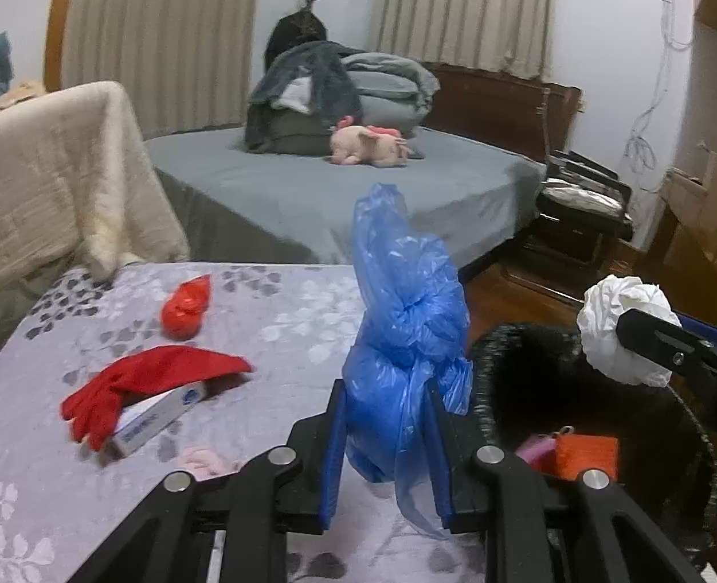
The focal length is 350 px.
> Which is nearer to the camera, would you say: the point at (536, 159) or the point at (375, 495)?
1) the point at (375, 495) 2) the point at (536, 159)
1)
> Could you work out the distance between the point at (275, 485) and the point at (536, 159)?
1) 132.9 cm 2) 248.1 cm
2)
> Need depth of the point at (275, 361) from the camera.
1) 17.5 cm 2) 35.3 cm
2)
